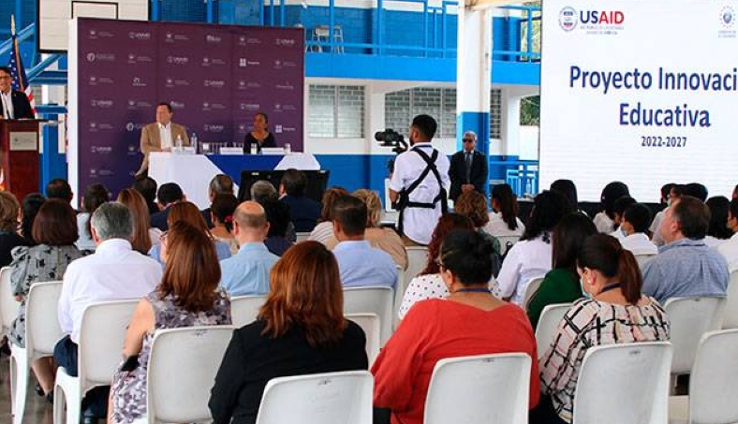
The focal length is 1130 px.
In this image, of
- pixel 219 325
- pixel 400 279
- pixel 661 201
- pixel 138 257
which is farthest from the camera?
pixel 661 201

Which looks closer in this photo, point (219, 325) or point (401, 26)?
point (219, 325)

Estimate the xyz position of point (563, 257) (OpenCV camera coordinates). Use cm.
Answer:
(77, 18, 449)

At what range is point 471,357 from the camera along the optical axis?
11.0 feet

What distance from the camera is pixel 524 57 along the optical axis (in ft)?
72.2

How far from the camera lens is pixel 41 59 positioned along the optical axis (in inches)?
629

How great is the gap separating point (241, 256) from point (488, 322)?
5.38 ft

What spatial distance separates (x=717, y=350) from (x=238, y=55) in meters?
10.6

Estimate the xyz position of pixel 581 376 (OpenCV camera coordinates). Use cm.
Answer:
(67, 52, 357)

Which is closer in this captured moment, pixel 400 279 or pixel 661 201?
pixel 400 279

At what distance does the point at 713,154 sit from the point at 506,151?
475 inches

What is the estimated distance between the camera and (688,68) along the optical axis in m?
10.2

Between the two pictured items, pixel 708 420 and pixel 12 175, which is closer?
pixel 708 420

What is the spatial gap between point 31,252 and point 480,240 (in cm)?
269

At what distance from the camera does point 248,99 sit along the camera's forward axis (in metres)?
13.8

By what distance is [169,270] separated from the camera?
3990mm

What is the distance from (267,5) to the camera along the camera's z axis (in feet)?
64.3

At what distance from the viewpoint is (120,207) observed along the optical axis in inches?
190

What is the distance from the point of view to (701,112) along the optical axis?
1028 centimetres

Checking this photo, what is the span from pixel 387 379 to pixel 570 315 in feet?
2.35

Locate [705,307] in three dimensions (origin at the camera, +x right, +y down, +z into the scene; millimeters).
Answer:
(1457, 413, 4866)

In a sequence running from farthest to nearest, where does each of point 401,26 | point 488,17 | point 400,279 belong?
point 401,26, point 488,17, point 400,279

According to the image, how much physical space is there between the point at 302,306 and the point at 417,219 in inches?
186
